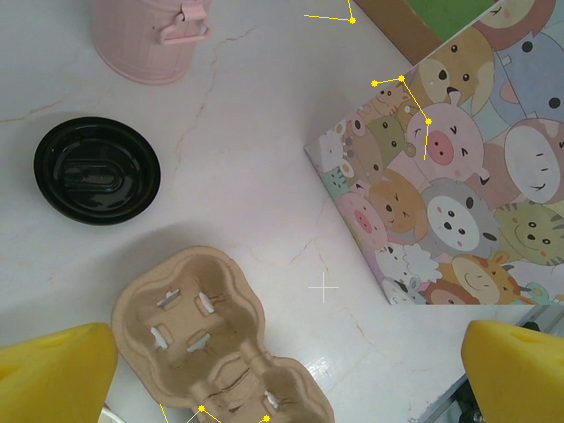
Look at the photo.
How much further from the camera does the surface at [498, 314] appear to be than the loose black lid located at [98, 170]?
20.0 cm
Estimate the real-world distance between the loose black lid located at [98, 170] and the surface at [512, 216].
32.0 cm
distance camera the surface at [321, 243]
37.9 cm
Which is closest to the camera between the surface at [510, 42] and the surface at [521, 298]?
The surface at [510, 42]
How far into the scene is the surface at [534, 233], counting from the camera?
23.5 cm
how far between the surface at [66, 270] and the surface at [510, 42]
34.3 cm
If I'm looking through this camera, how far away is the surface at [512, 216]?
24.1 cm
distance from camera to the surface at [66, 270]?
26.7 cm
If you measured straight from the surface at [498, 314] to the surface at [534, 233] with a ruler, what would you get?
31.1 cm
